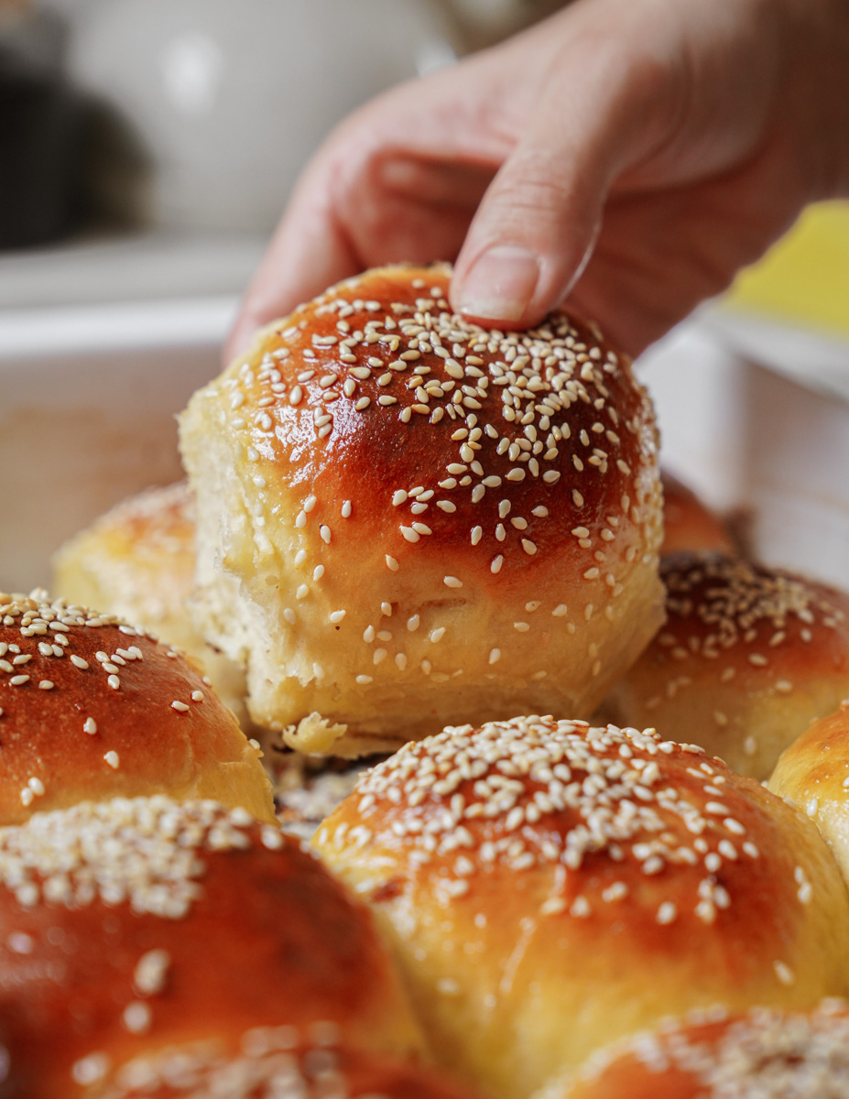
At what distance from the camera does the sesame seed bun located at (x=421, y=516) appear? I need it in centimetres.
It's 26.8 centimetres away.
How much jaw opening does the sesame seed bun located at (x=421, y=516) require? I need it in centimetres.
Around 8.1 centimetres, I'd say.
